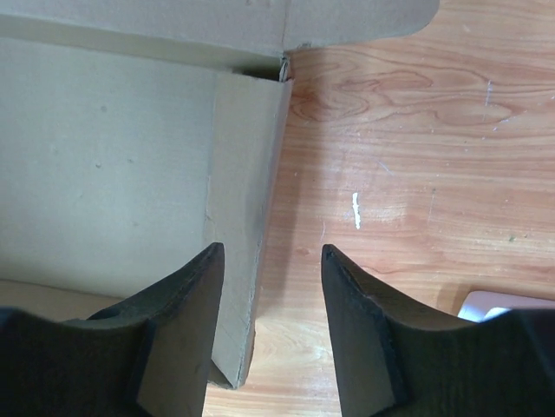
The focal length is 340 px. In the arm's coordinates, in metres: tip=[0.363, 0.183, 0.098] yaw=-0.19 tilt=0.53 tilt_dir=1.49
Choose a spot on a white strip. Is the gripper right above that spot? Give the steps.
White strip: pixel (355, 195)
Where the gripper would land: (268, 213)
Offset right in the picture: about 0.055 m
Offset up in the picture: about 0.001 m
Picture right, in the arm's axes = (cos(yaw), sin(yaw)) = (cos(-0.19), sin(-0.19)) = (0.982, -0.189)
Picture up, in the arm's axes = (-sin(yaw), cos(yaw)) = (0.189, 0.982)
Move = offset right * picture right + offset up * picture up = 0.055 * (0.982, -0.189) + 0.001 * (0.189, 0.982) = (0.054, -0.009) m
New position = tip + move = (0.363, 0.183) + (0.054, -0.009) = (0.417, 0.174) m
Length of the move = sqrt(0.054^2 + (-0.009)^2) = 0.055 m
Lined up (within 0.02 m)? 0.055 >= 0.02, so no
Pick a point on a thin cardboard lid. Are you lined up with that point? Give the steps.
Thin cardboard lid: pixel (261, 26)
Where the gripper would land: (268, 213)
Offset right in the picture: about -0.006 m
Offset up in the picture: about 0.101 m
Picture right, in the arm's axes = (cos(yaw), sin(yaw)) = (cos(-0.19), sin(-0.19)) = (0.982, -0.189)
Picture up, in the arm's axes = (-sin(yaw), cos(yaw)) = (0.189, 0.982)
Move = offset right * picture right + offset up * picture up = -0.006 * (0.982, -0.189) + 0.101 * (0.189, 0.982) = (0.013, 0.100) m
New position = tip + move = (0.363, 0.183) + (0.013, 0.100) = (0.376, 0.283) m
Length of the move = sqrt(0.013^2 + 0.100^2) = 0.101 m
Lined up (within 0.02 m)? 0.101 >= 0.02, so no
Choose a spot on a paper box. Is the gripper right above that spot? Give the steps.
Paper box: pixel (143, 109)
Where the gripper would land: (268, 213)
Offset right in the picture: about -0.081 m
Offset up in the picture: about 0.055 m
Picture right, in the arm's axes = (cos(yaw), sin(yaw)) = (cos(-0.19), sin(-0.19)) = (0.982, -0.189)
Picture up, in the arm's axes = (-sin(yaw), cos(yaw)) = (0.189, 0.982)
Move = offset right * picture right + offset up * picture up = -0.081 * (0.982, -0.189) + 0.055 * (0.189, 0.982) = (-0.069, 0.069) m
New position = tip + move = (0.363, 0.183) + (-0.069, 0.069) = (0.294, 0.252) m
Length of the move = sqrt((-0.069)^2 + 0.069^2) = 0.098 m
Lined up (within 0.02 m)? 0.098 >= 0.02, so no
